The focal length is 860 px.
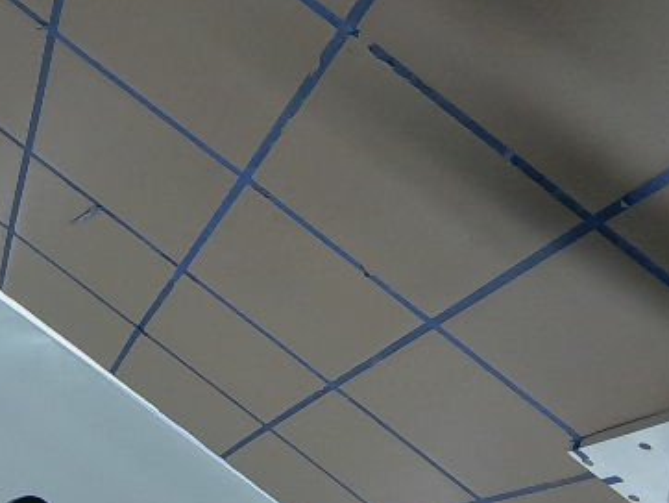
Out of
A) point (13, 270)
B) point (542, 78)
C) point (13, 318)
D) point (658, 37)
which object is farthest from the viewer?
point (13, 318)

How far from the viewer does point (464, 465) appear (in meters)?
1.061

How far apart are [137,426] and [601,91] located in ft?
6.270

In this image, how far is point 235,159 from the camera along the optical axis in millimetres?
839

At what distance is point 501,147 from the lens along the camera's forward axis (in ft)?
2.198

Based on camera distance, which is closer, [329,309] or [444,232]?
[444,232]

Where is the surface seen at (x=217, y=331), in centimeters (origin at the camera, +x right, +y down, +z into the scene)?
(-15.5, 10.7, 113.0)

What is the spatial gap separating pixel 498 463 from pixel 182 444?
4.649 ft

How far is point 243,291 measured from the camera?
1.019m

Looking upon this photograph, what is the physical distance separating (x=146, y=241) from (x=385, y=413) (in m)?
0.362

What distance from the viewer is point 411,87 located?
67.0 centimetres

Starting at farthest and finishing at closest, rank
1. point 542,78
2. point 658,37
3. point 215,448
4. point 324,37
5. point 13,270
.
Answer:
point 215,448 > point 13,270 > point 324,37 > point 542,78 > point 658,37

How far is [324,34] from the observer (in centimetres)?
67.1

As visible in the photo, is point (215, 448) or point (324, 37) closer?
point (324, 37)

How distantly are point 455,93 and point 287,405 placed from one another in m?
0.652

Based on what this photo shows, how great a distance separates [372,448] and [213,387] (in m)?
0.262

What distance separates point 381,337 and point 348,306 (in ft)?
0.171

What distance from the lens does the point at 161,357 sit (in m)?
1.282

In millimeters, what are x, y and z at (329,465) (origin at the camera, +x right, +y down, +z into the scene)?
(-7, 313, 1262)

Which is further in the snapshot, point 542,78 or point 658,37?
point 542,78

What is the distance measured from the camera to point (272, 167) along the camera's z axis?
32.29 inches

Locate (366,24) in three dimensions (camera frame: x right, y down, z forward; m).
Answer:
(0.023, -0.167, 0.644)

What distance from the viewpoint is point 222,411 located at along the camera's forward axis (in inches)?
51.89
